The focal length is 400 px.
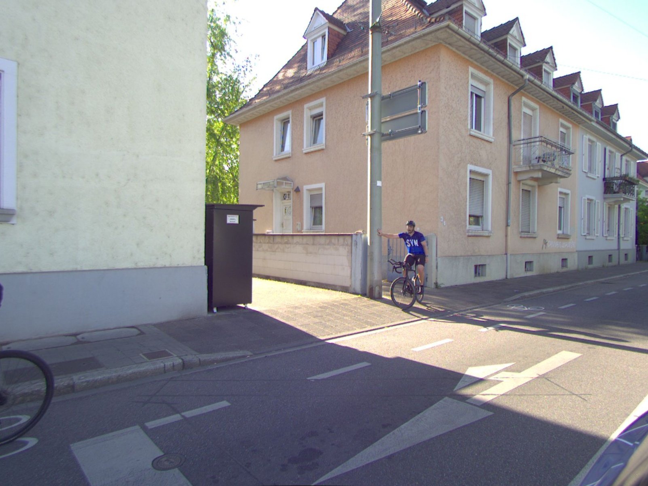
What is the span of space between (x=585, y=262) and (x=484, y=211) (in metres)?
10.7

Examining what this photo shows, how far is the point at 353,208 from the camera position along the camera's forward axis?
48.8 feet

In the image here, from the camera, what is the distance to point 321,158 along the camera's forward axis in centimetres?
1609

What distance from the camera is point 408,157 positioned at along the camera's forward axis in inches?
515

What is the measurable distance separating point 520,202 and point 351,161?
693 centimetres

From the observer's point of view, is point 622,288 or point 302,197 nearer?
point 622,288

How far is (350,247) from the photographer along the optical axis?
33.5ft

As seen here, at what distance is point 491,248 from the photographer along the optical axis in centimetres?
1460

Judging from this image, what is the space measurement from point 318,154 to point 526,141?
28.0 ft

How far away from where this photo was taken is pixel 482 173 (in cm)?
1438

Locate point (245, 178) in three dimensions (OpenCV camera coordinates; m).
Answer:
(-4.01, -3.17, 20.33)

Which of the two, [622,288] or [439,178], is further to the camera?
[622,288]

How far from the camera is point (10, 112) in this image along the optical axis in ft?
17.0

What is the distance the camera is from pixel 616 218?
25.8 m

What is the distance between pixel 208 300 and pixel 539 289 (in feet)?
32.5

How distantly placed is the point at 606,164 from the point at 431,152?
17.5 m

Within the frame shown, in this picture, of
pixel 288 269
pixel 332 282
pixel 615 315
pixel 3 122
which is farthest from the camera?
pixel 288 269

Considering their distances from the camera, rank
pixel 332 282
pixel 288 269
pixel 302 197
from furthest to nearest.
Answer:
pixel 302 197 > pixel 288 269 > pixel 332 282

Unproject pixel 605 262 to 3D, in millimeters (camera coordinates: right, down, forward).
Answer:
(16126, 1065, 23916)

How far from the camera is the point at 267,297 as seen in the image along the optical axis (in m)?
8.98

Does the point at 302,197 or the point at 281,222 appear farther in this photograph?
the point at 281,222

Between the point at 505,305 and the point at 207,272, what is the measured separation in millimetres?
6971

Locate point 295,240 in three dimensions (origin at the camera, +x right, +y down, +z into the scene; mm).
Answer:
(-847, -61, 11907)
